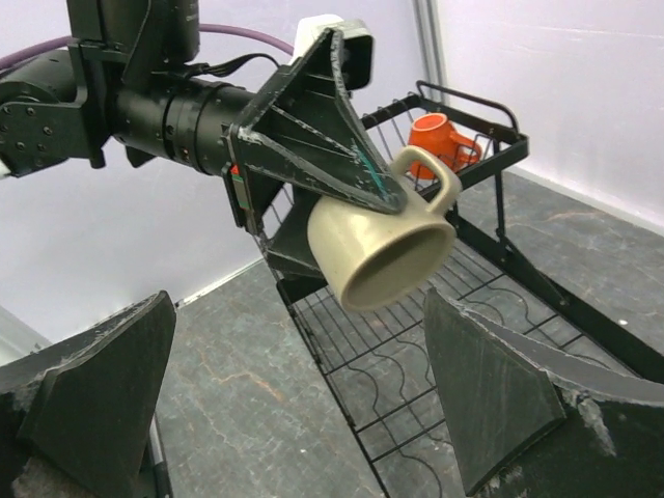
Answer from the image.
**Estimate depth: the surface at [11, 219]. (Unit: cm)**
67.0

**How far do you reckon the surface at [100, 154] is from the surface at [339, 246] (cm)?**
18.4

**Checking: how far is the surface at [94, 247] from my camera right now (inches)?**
29.6

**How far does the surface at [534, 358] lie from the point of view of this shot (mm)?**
90

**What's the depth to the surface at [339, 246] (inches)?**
8.4

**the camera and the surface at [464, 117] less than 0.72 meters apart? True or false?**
True

